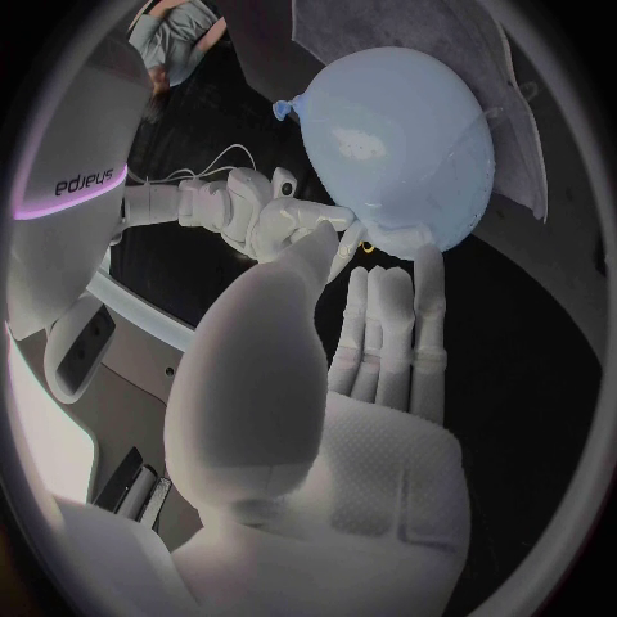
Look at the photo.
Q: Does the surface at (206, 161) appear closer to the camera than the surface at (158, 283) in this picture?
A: yep
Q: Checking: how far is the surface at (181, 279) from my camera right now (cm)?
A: 120.4 cm from the camera.
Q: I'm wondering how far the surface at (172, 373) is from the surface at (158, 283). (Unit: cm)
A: Close to 63.7 cm.
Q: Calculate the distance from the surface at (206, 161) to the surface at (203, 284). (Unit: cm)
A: About 75.0 cm, straight-line.
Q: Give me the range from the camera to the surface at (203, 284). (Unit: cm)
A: 125.0 cm from the camera.
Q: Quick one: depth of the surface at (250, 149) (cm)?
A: Approximately 86.1 cm.
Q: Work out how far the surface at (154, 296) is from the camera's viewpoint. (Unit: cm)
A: It's 122.0 cm away.
